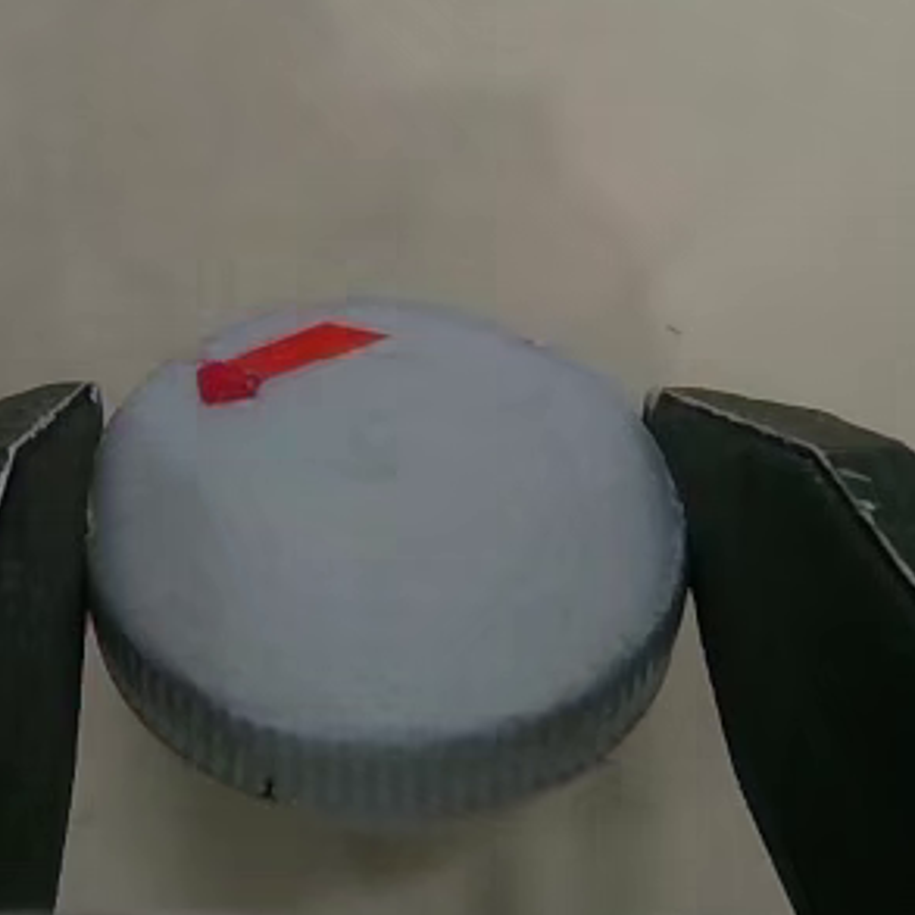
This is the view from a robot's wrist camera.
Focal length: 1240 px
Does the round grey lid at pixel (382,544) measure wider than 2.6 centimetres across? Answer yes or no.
Yes.
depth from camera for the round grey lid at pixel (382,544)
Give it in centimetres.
8.6
